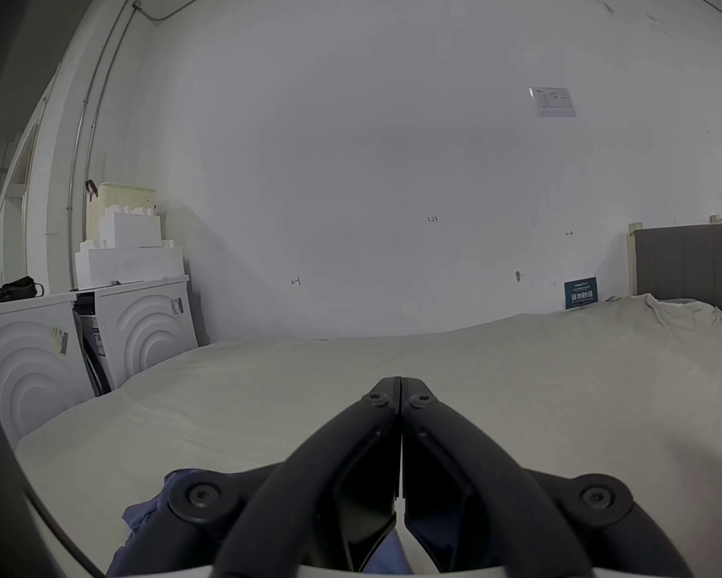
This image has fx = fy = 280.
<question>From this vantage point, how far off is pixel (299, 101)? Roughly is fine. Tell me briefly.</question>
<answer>From where the picture was taken, pixel (299, 101) is about 118 centimetres away.</answer>
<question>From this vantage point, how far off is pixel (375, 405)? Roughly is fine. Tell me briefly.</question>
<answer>From where the picture was taken, pixel (375, 405) is about 9 centimetres away.</answer>
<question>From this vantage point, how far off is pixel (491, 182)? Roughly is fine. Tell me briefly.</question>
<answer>From where the picture was taken, pixel (491, 182) is about 105 centimetres away.</answer>
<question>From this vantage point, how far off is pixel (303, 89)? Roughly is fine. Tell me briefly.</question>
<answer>From where the picture was taken, pixel (303, 89) is about 117 centimetres away.</answer>
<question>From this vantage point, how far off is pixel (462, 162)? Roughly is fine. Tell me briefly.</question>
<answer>From where the picture was taken, pixel (462, 162) is about 106 centimetres away.</answer>
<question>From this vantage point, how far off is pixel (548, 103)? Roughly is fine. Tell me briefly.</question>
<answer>From where the picture was taken, pixel (548, 103) is about 91 centimetres away.</answer>
